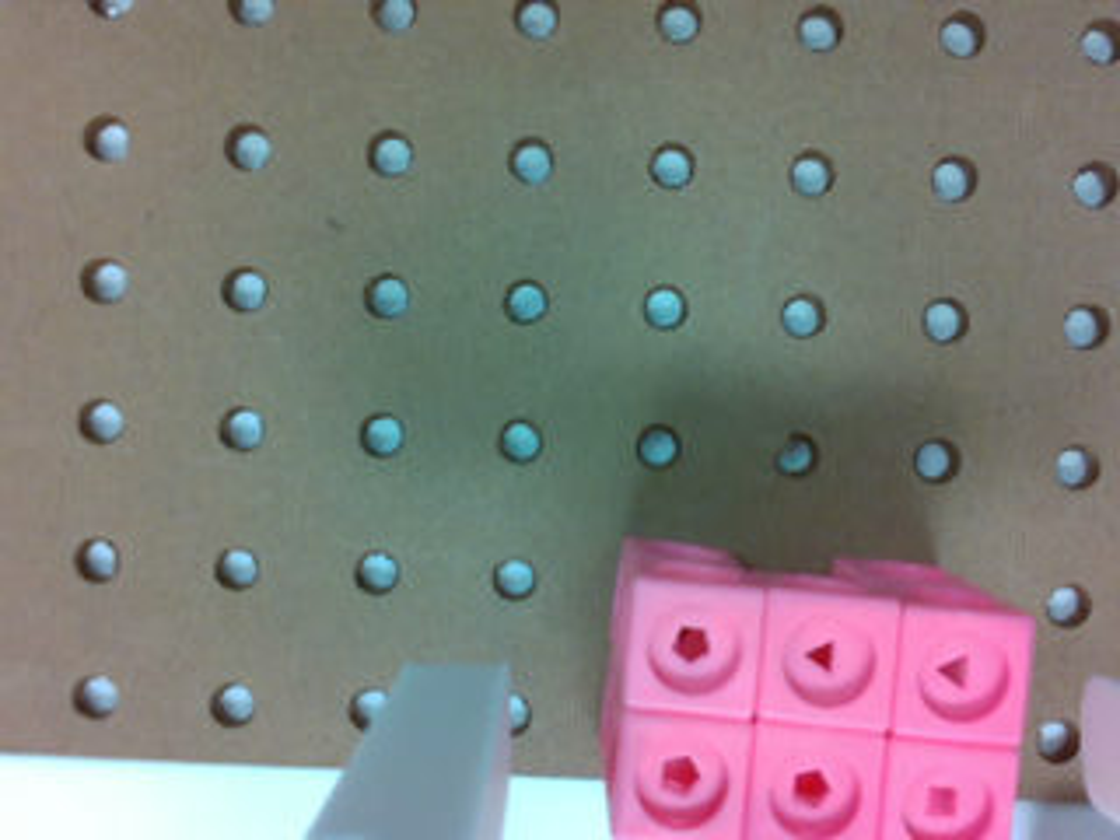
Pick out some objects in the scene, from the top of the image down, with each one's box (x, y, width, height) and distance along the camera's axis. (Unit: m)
1. brown pegboard: [0, 0, 1120, 774]; 0.191 m
2. pink plastic cube: [833, 560, 199, 186]; 0.156 m
3. pink plastic cube: [760, 574, 140, 158]; 0.157 m
4. pink plastic cube: [612, 578, 154, 143]; 0.160 m
5. pink plastic cube: [609, 710, 143, 130]; 0.161 m
6. pink plastic cube: [742, 721, 144, 119]; 0.159 m
7. pink plastic cube: [878, 738, 140, 102]; 0.159 m

